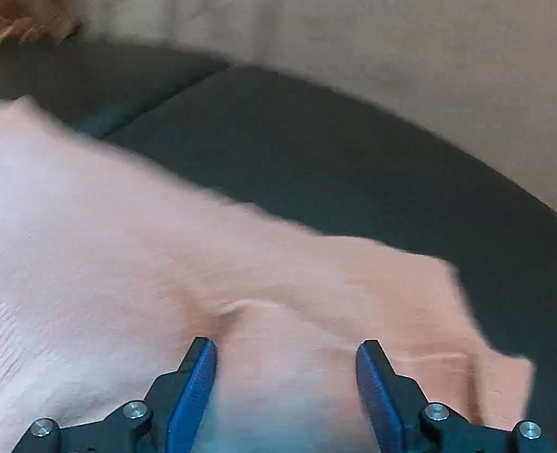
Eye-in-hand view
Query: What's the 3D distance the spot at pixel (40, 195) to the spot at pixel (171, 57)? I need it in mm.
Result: 300 mm
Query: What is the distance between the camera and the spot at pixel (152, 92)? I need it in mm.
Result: 322 mm
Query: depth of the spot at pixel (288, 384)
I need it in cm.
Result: 12.4 cm
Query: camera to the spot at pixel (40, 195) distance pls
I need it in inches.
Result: 7.6 in
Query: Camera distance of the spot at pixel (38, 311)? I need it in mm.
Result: 131 mm
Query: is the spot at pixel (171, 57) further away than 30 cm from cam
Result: yes
